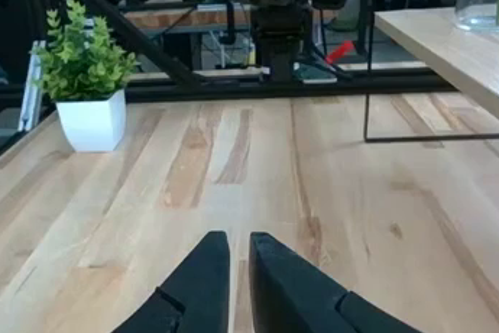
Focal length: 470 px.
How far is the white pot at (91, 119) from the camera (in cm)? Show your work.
Actual span ≈ 6.5 cm
Opposite edges: (90, 101), (100, 151)
Apparent span = √((100 - 90)² + (151 - 101)²) = 51 px
Depth = focal length × actual span / apparent span = 470 × 6.5 / 51 = 59.9 cm
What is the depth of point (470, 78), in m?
0.28
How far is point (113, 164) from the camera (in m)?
0.55
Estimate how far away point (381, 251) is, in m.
0.37
